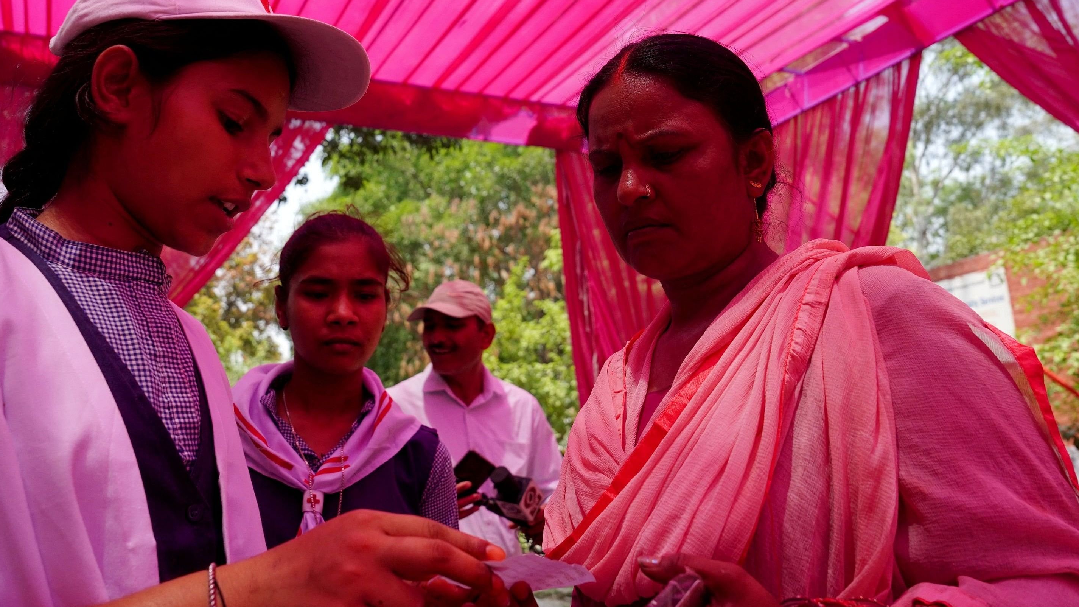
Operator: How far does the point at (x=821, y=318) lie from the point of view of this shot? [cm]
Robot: 95.6
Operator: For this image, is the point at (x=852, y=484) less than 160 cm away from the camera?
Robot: Yes
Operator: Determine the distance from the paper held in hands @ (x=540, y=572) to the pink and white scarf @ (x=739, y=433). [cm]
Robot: 24.5
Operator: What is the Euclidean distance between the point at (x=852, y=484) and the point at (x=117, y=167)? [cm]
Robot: 71.3
